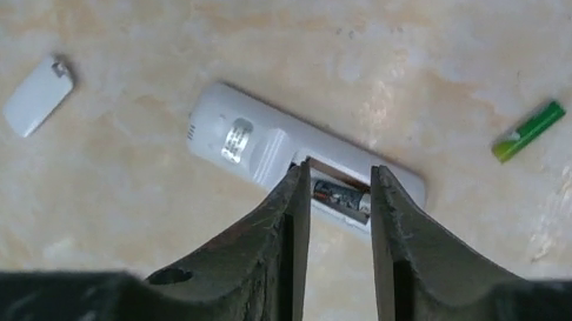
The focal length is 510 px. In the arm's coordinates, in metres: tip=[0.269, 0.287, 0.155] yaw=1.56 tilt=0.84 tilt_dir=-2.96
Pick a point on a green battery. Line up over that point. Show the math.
Green battery: at (549, 114)
Where the gripper would land: (395, 127)
Offset right in the picture ~ 0.081 m
Offset up in the picture ~ 0.010 m
Picture right, in the arm's axes = (cos(yaw), sin(yaw)) = (cos(1.56), sin(1.56)) = (0.011, 1.000)
Picture up, in the arm's axes = (-sin(yaw), cos(yaw)) = (-1.000, 0.011)
Move = offset right * picture right + offset up * picture up = 0.081 * (0.011, 1.000) + 0.010 * (-1.000, 0.011) = (-0.009, 0.081) m
Target = tip + move = (0.269, 0.287) + (-0.009, 0.081) = (0.260, 0.368) m
Distance to move = sqrt((-0.009)**2 + 0.081**2) = 0.081 m
Lined up to begin with (within 0.02 m)? 0.081 >= 0.02, so no
